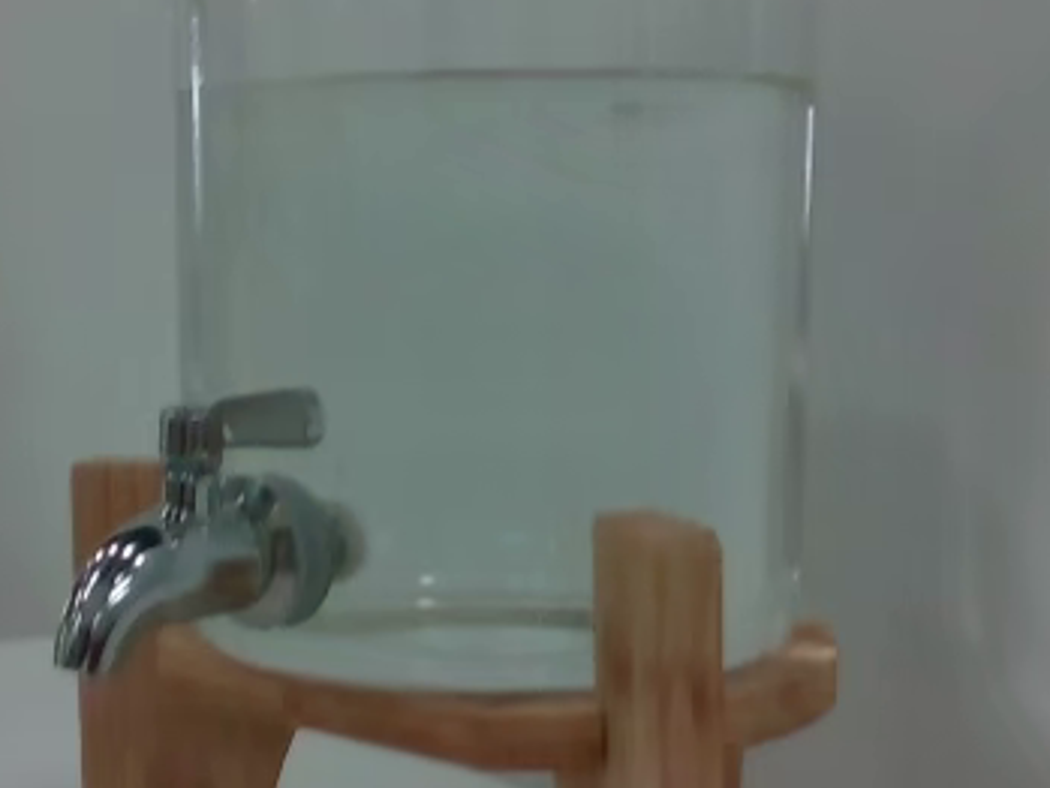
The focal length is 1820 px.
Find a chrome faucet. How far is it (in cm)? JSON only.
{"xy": [248, 548], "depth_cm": 38.7}
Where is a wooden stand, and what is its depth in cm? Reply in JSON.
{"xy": [188, 738], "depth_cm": 46.9}
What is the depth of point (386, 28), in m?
0.377
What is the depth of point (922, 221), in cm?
52.4
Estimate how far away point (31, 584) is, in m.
0.954
